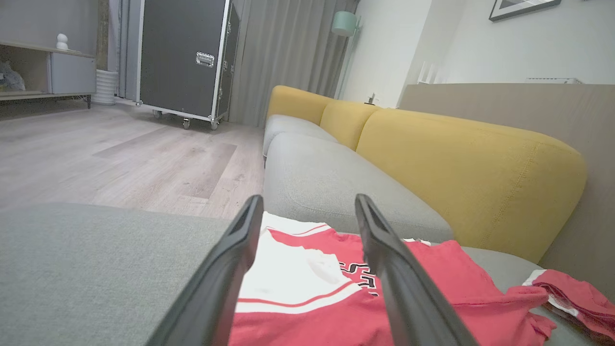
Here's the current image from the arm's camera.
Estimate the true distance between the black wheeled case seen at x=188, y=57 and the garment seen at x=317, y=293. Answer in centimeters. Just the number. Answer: 254.3
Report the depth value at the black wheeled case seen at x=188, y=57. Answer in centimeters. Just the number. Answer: 214.1
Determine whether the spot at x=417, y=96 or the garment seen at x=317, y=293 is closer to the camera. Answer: garment seen at x=317, y=293
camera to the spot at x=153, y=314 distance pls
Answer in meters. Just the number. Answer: 0.201
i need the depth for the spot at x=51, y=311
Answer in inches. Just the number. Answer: 7.1
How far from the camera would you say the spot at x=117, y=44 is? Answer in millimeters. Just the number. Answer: 2705
